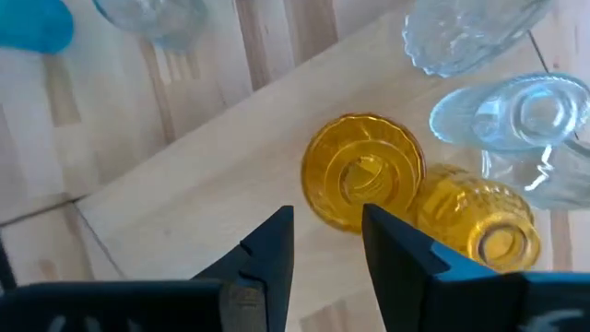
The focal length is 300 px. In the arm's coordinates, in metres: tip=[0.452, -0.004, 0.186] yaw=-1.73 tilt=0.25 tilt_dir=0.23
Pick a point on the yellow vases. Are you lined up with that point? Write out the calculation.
Yellow vases: at (363, 183)
Spot straight below the gripper: (330, 188)
Offset right in the image ≈ 0.018 m
Offset up in the image ≈ 0.003 m
Image right, in the arm's axes = (cos(yaw), sin(yaw)) = (cos(-1.73), sin(-1.73)) = (-0.159, -0.987)
Image up, in the arm's axes = (-sin(yaw), cos(yaw)) = (0.987, -0.159)
Move = offset right · image right + offset up · image up = 0.018 · (-0.159, -0.987) + 0.003 · (0.987, -0.159) = (0.000, -0.018) m
Goal = tip + move = (0.452, -0.004) + (0.000, -0.018) = (0.452, -0.022) m
Length of the move = √(0.000² + (-0.018)²) = 0.018 m
Lined up (within 0.02 m)? 0.018 < 0.02, so yes
